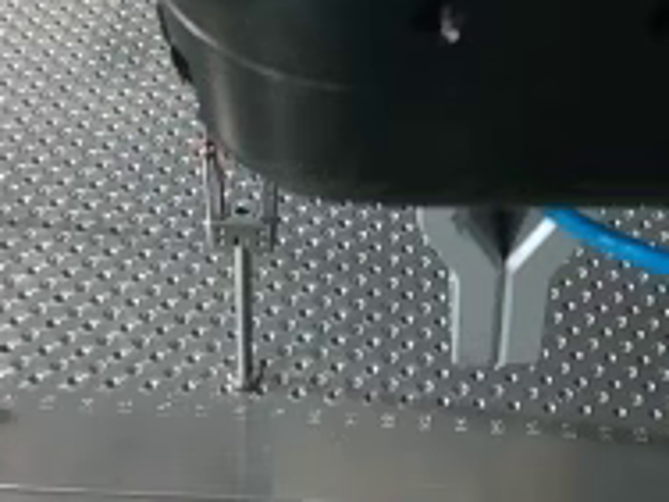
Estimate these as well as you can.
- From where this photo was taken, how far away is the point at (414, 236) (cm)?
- Depth: 69.2 centimetres.
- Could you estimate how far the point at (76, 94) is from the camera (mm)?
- About 780 millimetres.
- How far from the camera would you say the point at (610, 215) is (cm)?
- Depth: 71.6 centimetres.
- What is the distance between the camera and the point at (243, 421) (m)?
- Estimated at 0.580 metres.
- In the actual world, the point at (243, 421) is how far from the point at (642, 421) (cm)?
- approx 22.0 centimetres
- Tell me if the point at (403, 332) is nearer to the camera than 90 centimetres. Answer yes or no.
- yes
